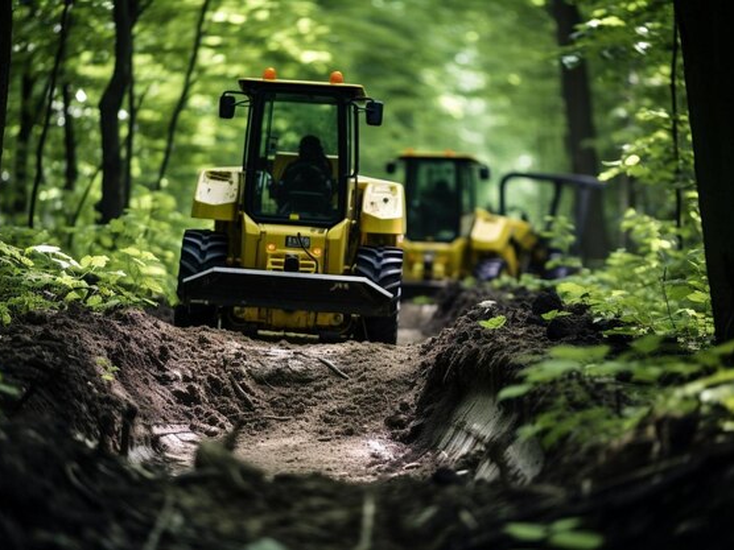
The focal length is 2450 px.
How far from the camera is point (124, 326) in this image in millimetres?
19449

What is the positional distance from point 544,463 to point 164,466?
422 centimetres

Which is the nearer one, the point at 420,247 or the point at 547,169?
the point at 420,247

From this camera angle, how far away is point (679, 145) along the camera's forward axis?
86.1 ft

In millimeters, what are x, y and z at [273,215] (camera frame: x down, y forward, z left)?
(-649, 26779, 1017)

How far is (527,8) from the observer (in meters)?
54.5

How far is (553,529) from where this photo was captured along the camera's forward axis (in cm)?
853

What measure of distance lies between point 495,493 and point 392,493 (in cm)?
100

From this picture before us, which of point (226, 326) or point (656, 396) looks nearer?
point (656, 396)

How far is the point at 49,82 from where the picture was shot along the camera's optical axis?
35.0m

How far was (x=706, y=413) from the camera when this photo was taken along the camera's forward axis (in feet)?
34.9

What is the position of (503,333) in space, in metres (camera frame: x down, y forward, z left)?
(0.42, 17.83, -0.99)

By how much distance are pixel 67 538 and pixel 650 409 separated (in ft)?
9.73

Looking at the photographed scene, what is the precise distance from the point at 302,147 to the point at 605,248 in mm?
23411

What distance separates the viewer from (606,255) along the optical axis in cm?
4945

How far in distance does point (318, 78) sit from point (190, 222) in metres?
20.3

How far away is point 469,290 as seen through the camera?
33847 mm

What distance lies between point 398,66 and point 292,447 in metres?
44.4

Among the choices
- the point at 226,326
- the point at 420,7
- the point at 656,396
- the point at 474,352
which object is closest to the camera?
the point at 656,396

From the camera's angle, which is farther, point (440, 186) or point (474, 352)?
point (440, 186)

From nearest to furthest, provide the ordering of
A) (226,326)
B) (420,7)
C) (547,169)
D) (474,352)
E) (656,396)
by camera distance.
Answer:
1. (656,396)
2. (474,352)
3. (226,326)
4. (420,7)
5. (547,169)

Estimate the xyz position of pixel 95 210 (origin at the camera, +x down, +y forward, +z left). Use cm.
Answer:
(-89, 3387, 375)

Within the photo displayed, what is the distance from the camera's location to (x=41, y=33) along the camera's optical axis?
32.6 metres
